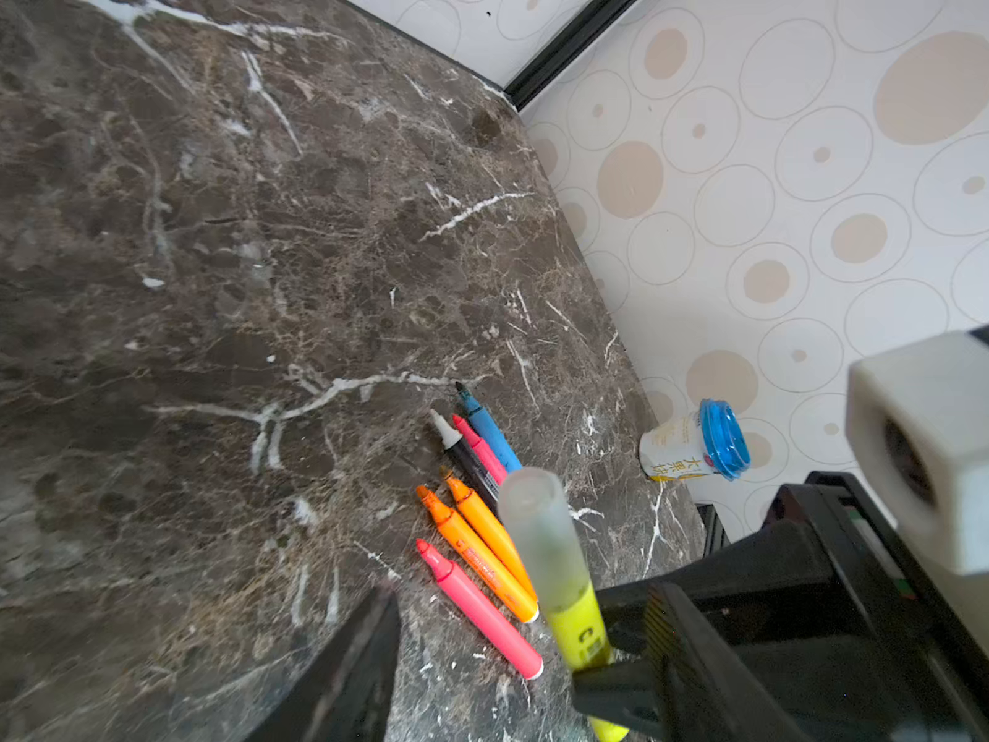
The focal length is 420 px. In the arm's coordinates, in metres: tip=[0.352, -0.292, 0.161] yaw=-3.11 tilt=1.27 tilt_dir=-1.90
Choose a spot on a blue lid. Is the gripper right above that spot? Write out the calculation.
Blue lid: pixel (724, 441)
Where the gripper would land: (256, 647)
Error right in the picture ≈ 0.397 m
Error up in the picture ≈ 0.206 m
Picture right, in the arm's axes = (cos(yaw), sin(yaw)) = (cos(-3.11), sin(-3.11)) = (-1.000, -0.032)
Picture up, in the arm's axes = (-sin(yaw), cos(yaw)) = (0.032, -1.000)
Move = error right · picture right + error up · picture up = 0.397 · (-1.000, -0.032) + 0.206 · (0.032, -1.000) = (-0.390, -0.219) m
Target = tip + move = (0.352, -0.292) + (-0.390, -0.219) = (-0.038, -0.511) m
Length of the move = √((-0.390)² + (-0.219)²) = 0.447 m
Lined up (within 0.02 m)? 0.447 ≥ 0.02, so no
